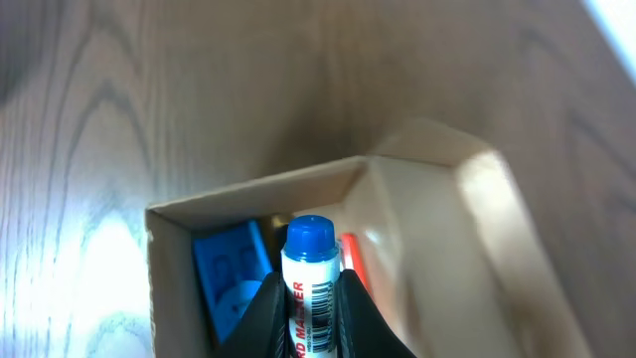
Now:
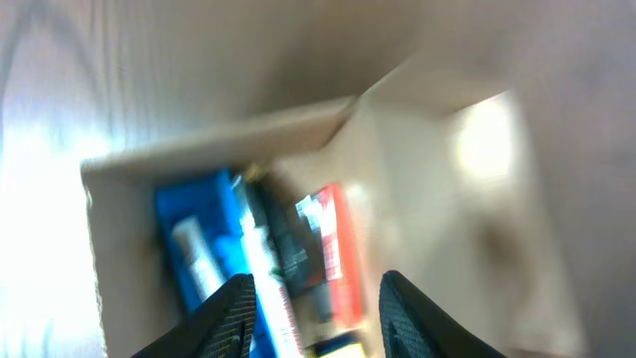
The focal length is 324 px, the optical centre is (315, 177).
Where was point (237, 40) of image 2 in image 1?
[263, 111]
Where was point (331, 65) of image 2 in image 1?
[344, 128]
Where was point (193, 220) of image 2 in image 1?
[226, 265]
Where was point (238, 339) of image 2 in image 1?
on the gripper
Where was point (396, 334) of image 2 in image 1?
on the gripper
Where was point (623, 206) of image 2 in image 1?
out of view
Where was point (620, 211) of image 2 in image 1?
out of view
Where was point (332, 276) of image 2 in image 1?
hidden
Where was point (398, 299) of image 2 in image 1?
on the gripper
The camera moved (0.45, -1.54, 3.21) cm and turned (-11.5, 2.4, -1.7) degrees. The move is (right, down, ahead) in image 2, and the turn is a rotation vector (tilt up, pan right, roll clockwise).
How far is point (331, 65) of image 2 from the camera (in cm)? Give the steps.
Match in image 1: (344, 128)
Lens distortion: small
Without the rotation = (344, 128) rotated by (11.5, -2.4, 1.7) degrees = (334, 59)
Shift in y = 59 - 65 = -6 px, too small to triangulate
Estimated depth ~ 28.8 cm
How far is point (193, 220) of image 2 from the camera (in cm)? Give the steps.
Match in image 1: (226, 265)
Lens distortion: small
Without the rotation = (226, 265) rotated by (11.5, -2.4, 1.7) degrees = (213, 196)
Shift in y = 196 - 220 = -24 px
Pixels from centre = 196 - 177 = 19 px
Depth = (focal length * move down - pixels from centre * move ahead) / shift = (324 * (-1.54) - 19 * 3.21) / (-24) = (-498.96 - 60.99) / (-24) = -559.95 / (-24) = 23.3 cm
